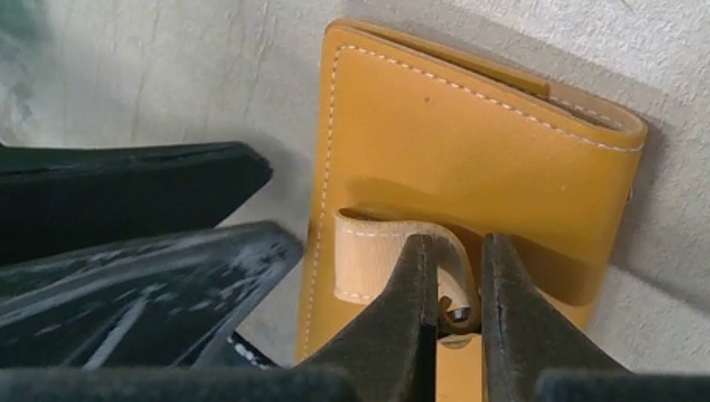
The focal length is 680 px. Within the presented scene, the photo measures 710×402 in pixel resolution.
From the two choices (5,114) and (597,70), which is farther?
(5,114)

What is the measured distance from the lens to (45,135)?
12.88 inches

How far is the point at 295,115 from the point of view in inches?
7.84

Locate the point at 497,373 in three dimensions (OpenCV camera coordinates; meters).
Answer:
(0.016, 0.019, 0.073)

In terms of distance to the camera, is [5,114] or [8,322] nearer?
[8,322]

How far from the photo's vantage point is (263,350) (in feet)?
0.908

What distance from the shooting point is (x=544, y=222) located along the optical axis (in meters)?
0.136

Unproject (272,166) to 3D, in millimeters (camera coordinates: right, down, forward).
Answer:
(-25, -11, 218)

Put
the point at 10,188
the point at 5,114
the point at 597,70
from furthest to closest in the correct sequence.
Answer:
the point at 5,114, the point at 10,188, the point at 597,70

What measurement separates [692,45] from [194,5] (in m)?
0.147

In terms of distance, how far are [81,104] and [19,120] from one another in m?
0.068

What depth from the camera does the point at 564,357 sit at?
0.258 ft

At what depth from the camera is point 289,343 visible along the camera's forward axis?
0.856ft

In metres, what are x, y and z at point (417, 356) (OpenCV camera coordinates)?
(0.008, 0.019, 0.083)

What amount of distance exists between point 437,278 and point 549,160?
0.118ft

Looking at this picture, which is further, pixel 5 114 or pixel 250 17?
pixel 5 114

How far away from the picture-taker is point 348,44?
0.470ft

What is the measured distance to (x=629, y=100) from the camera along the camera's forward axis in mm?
126

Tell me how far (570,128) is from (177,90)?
0.151m

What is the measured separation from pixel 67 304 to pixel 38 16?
17.3 cm

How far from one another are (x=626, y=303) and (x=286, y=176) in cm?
11.1

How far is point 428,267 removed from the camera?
0.120 metres

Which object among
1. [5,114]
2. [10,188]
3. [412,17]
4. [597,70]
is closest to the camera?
[597,70]
